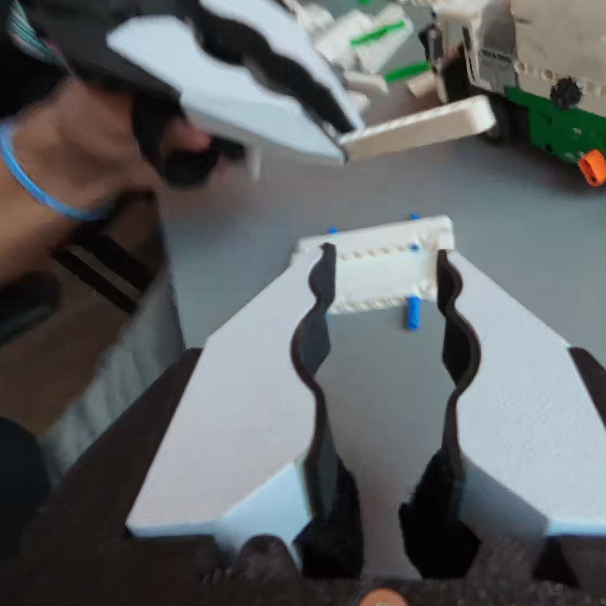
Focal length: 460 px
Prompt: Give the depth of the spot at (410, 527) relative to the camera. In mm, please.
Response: Around 163 millimetres.

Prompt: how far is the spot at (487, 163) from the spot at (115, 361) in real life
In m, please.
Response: Straight line: 0.365 metres.

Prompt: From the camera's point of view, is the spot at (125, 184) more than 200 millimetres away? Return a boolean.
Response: true

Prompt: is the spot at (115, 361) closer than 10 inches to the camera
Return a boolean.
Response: false

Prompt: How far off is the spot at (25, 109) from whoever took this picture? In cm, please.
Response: The spot at (25, 109) sits about 83.9 centimetres away.

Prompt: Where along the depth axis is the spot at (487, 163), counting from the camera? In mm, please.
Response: The spot at (487, 163) sits about 253 millimetres away.

